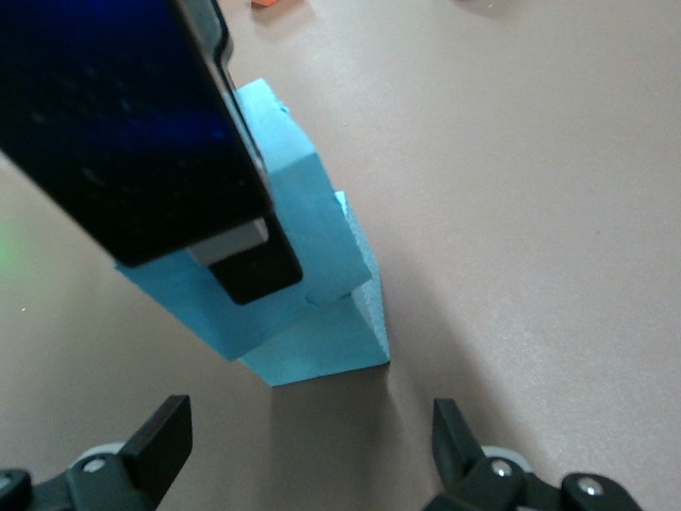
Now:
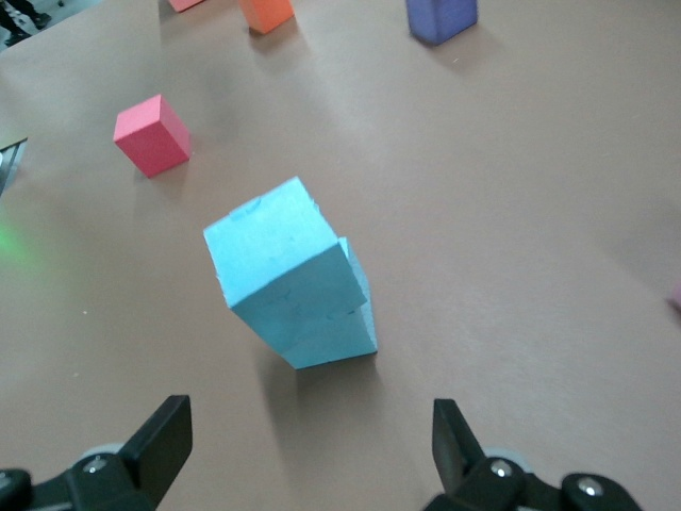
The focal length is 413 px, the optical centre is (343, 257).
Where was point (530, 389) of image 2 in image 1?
[641, 427]
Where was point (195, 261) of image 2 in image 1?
hidden
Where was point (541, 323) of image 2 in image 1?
[645, 321]
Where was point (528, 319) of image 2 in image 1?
[623, 316]
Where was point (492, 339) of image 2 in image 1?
[566, 345]
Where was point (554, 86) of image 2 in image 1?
[626, 20]
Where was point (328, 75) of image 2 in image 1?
[336, 36]
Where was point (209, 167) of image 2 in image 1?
hidden
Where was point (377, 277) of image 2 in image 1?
[390, 258]
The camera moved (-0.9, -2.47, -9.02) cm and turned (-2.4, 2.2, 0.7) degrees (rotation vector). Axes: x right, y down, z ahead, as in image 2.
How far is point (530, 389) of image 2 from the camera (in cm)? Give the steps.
Same point in image 1: (641, 427)
Lens distortion: small
Corrected for the turn = (641, 427) rotated by (2.4, -2.2, -0.7) degrees = (615, 400)
Disparity in x = 615 − 530 = 85 px
Pixels from centre = 615 − 343 = 272 px
Depth = (focal length × move right − pixels from centre × move ahead) ÷ disparity = (413 × (-0.9) − 272 × (-9.02)) ÷ 85 = (-371.7 − (-2453.44)) ÷ 85 = 2081.74 ÷ 85 = 24.5 cm
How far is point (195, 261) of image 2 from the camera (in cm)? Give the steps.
Same point in image 1: hidden, so can't triangulate
Depth ≈ 39.7 cm
